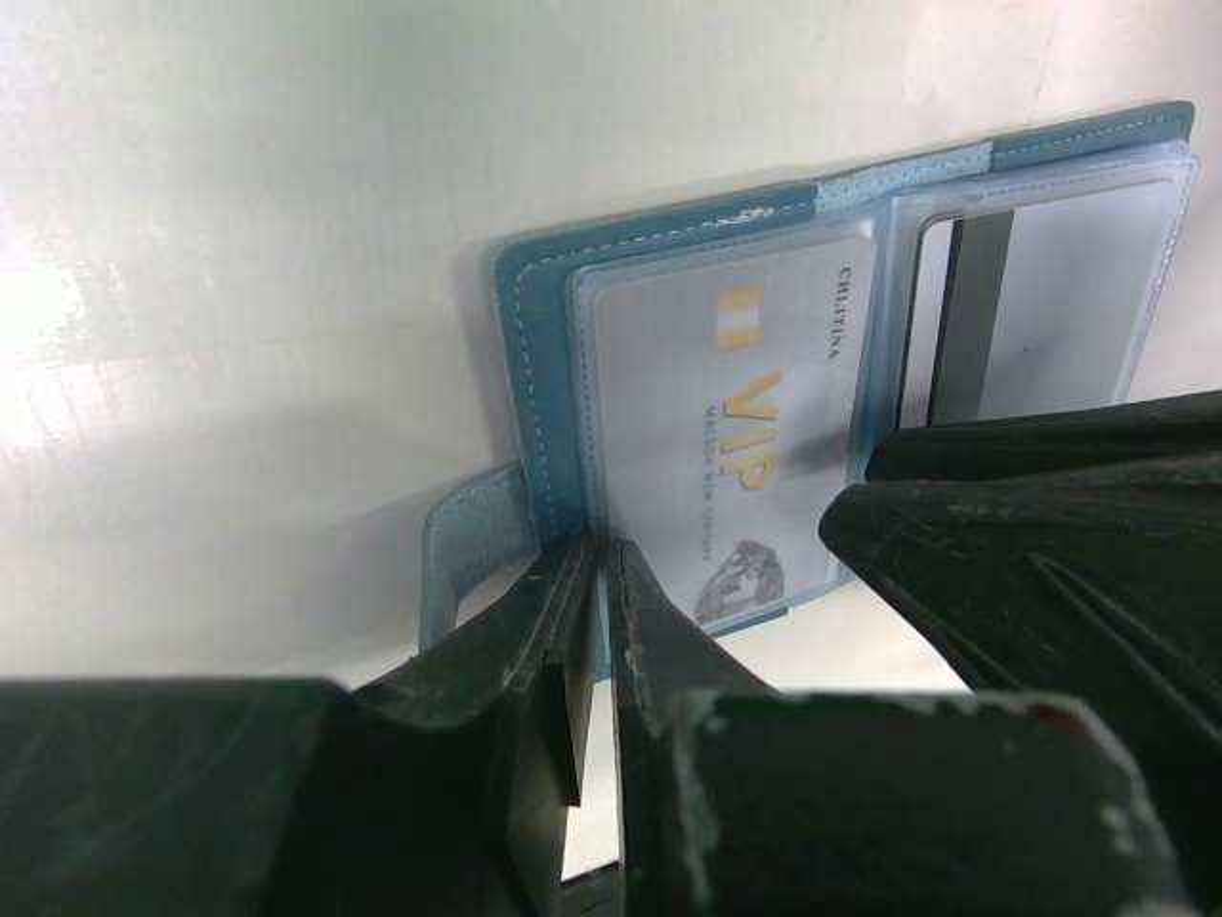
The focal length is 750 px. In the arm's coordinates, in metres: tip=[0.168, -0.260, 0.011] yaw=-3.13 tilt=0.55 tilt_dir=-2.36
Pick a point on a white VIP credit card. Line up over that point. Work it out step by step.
White VIP credit card: at (718, 358)
Going straight down, the gripper lands at: (593, 542)
Gap right in the image ≈ 0.020 m
Gap up in the image ≈ 0.040 m
Image right, in the arm's axes = (cos(yaw), sin(yaw)) = (cos(-3.13), sin(-3.13)) = (-1.000, -0.012)
Image up, in the arm's axes = (-sin(yaw), cos(yaw)) = (0.012, -1.000)
Move = gap right * image right + gap up * image up = 0.020 * (-1.000, -0.012) + 0.040 * (0.012, -1.000) = (-0.020, -0.040) m
New position = tip + move = (0.168, -0.260) + (-0.020, -0.040) = (0.148, -0.300) m
Length of the move = sqrt((-0.020)^2 + (-0.040)^2) = 0.045 m
Lined up before moving (within 0.02 m)? 0.045 >= 0.02, so no
